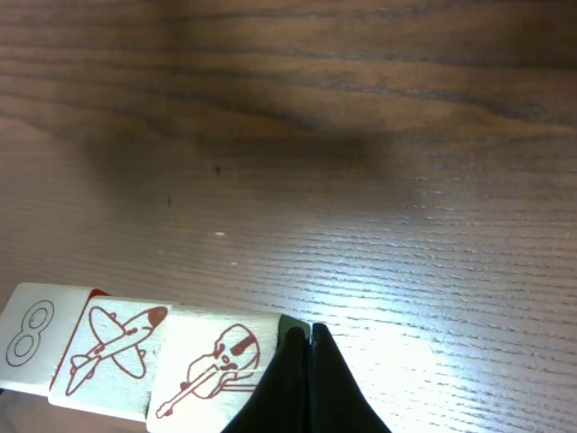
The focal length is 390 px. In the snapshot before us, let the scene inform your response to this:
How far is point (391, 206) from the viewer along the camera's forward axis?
17.9cm

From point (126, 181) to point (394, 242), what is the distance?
6.50 inches

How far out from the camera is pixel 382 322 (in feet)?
0.613

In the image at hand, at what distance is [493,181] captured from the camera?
16.0cm

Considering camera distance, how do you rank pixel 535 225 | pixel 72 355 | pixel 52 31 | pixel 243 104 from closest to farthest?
pixel 72 355 → pixel 535 225 → pixel 243 104 → pixel 52 31

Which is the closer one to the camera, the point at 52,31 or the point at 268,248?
the point at 268,248

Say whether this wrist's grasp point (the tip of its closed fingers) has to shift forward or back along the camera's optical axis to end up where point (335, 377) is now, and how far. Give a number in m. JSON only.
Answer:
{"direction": "back", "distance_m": 0.027}

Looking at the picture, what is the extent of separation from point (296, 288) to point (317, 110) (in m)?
0.090

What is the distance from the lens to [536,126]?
0.498 ft

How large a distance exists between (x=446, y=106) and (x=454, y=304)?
3.43 inches

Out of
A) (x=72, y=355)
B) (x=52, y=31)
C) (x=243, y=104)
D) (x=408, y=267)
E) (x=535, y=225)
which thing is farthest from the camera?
(x=52, y=31)

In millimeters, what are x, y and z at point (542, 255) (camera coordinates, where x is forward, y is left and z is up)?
(156, -104, -16)

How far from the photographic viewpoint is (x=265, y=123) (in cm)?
20.0

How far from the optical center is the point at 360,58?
0.177 meters

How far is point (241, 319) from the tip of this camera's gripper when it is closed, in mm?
25

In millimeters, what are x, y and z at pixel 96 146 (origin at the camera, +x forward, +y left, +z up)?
(250, 122, 45)

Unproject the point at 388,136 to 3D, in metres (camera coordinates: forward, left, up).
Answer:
(0.176, -0.046, 0.036)

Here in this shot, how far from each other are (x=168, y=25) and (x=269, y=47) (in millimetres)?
66

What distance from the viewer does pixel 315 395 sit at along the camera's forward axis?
6.4 cm

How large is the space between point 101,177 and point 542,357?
258 mm

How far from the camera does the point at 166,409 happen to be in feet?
0.350

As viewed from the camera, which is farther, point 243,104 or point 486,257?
point 243,104

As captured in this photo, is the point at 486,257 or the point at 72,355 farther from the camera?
the point at 486,257

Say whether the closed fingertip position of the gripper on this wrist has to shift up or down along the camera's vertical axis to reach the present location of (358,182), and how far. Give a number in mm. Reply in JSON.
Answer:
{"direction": "up", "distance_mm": 51}

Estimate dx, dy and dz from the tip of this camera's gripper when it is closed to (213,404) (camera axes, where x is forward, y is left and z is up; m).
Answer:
(0.010, 0.022, -0.016)

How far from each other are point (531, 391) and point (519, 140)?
0.351 feet

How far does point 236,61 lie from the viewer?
0.203m
